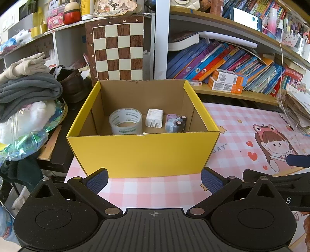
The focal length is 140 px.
<question>How far apart, point to point, are the brown shoe at (72, 85) and the white charger plug at (154, 118), in inches?</question>
<answer>10.1 inches</answer>
<question>How far apart, point to point, are the yellow cardboard box at (143, 155) and the spot at (199, 246), in inches?</question>
<answer>7.6 inches</answer>
<question>How far apart, point to point, are the spot at (66, 200) and the chessboard at (117, 51), in inches?</question>
<answer>13.8 inches</answer>
<question>How far apart, point to point, are the spot at (132, 83) and the spot at (63, 125), in inches?</question>
<answer>8.9 inches</answer>
<question>How far apart, point to point, are the spot at (170, 183) and the spot at (202, 96), in inches?</question>
<answer>17.7 inches</answer>
<question>What's the distance to the brown shoe at (72, 85) from the camera position, in inches?</question>
<answer>13.8 inches</answer>
